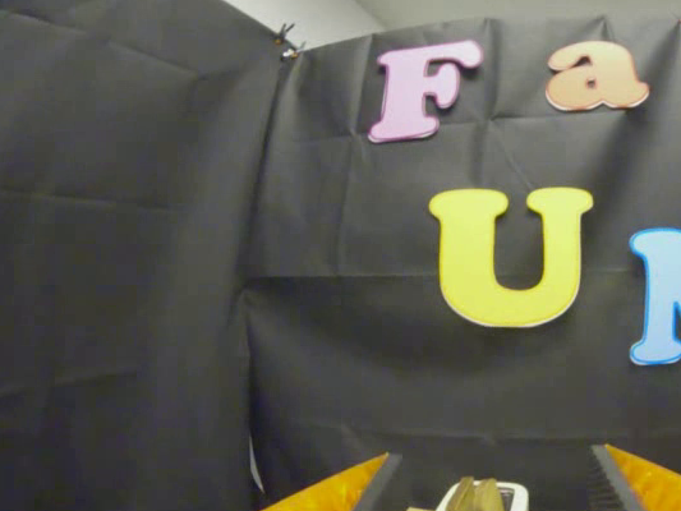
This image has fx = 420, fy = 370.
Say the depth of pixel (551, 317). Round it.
0.74 m.

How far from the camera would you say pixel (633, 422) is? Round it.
0.61 m.

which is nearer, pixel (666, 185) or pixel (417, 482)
Pixel (666, 185).

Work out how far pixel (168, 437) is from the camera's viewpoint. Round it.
0.89 m.

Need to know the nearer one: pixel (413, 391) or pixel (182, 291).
Pixel (413, 391).

